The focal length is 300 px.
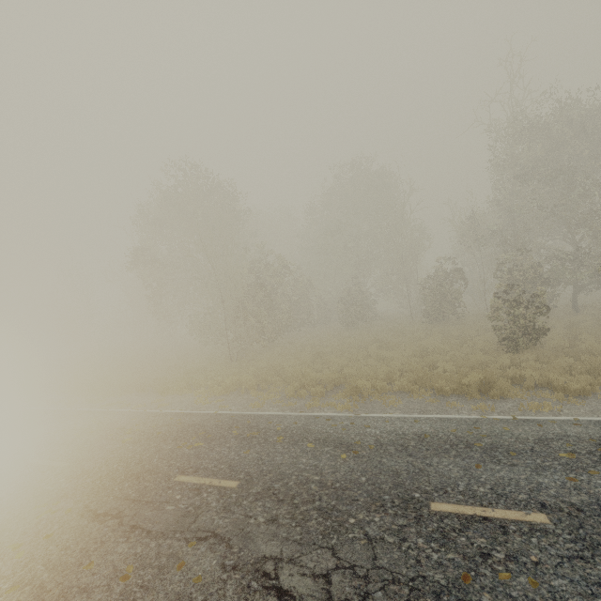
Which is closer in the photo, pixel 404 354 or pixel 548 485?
pixel 548 485

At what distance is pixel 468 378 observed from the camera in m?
9.34

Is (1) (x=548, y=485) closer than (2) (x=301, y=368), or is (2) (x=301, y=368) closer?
(1) (x=548, y=485)

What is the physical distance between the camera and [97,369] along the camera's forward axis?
69.2ft

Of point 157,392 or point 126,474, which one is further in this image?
point 157,392

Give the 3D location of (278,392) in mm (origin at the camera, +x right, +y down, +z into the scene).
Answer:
(-878, 3642, 11953)

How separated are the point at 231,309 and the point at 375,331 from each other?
37.8 feet

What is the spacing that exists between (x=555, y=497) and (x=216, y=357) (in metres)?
19.7

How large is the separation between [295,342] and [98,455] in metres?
15.1

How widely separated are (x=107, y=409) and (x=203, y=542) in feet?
32.0

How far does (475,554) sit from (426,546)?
1.88 ft

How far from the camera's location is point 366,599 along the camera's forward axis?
344 cm

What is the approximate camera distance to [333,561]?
13.0 ft

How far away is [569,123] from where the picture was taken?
17.2 meters

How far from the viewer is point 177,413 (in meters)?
10.6

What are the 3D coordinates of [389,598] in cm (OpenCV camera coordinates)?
(101, 339, 342)

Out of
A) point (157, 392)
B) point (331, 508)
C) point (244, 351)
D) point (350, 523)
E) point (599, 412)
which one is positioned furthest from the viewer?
point (244, 351)

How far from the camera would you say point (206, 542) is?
455cm

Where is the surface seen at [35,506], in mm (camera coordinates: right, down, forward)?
(-5273, 4097, 5973)

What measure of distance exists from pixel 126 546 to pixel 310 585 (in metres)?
3.03

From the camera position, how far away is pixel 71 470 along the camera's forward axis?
7273mm

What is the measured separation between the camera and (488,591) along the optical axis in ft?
11.0

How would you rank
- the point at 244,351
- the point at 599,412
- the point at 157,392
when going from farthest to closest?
the point at 244,351, the point at 157,392, the point at 599,412
